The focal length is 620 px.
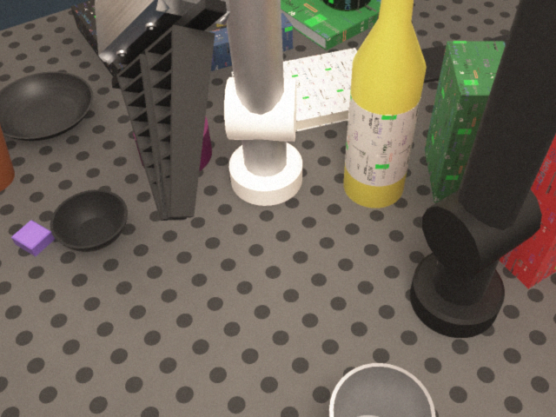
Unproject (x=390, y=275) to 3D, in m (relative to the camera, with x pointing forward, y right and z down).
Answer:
(0.690, 0.126, 0.076)

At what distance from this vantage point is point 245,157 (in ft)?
2.429

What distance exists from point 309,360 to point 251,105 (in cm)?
27.2

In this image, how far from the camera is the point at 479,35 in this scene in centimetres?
98.0

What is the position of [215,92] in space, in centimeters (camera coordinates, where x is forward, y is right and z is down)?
(90.5, -9.2, -16.9)

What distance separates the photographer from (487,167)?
0.478 meters

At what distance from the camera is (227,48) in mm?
918

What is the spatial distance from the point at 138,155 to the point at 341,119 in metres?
0.280

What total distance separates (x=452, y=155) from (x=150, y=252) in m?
0.363

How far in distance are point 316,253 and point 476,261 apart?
0.225 meters

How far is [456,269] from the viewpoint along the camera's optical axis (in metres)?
0.560

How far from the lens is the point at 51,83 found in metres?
0.902

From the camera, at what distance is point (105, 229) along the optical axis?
0.741 meters

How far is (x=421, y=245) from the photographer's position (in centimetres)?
71.6

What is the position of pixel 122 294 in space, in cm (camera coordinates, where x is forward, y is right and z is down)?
(68.6, -17.1, 9.5)

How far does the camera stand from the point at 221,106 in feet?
2.903
